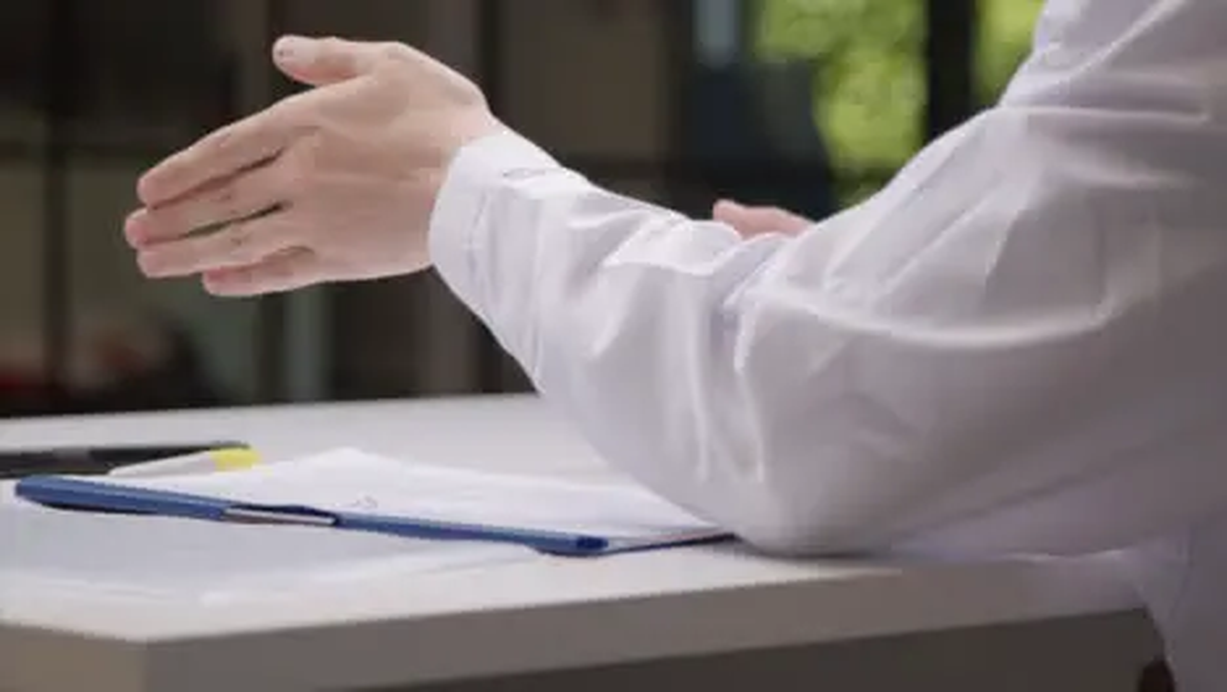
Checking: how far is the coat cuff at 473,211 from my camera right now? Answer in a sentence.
The camera is 145 cm from the coat cuff at 473,211.
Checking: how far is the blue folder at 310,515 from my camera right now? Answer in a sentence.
The camera is 138 cm from the blue folder at 310,515.
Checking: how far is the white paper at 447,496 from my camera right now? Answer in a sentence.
The camera is 149 cm from the white paper at 447,496.
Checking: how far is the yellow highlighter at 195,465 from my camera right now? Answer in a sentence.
The camera is 165 cm from the yellow highlighter at 195,465.
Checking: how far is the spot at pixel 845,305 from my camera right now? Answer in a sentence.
The camera is 131 cm from the spot at pixel 845,305.
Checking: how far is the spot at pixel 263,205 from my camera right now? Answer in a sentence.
The camera is 151 cm from the spot at pixel 263,205.
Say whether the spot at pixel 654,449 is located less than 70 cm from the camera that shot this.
nope
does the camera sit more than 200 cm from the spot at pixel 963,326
nope
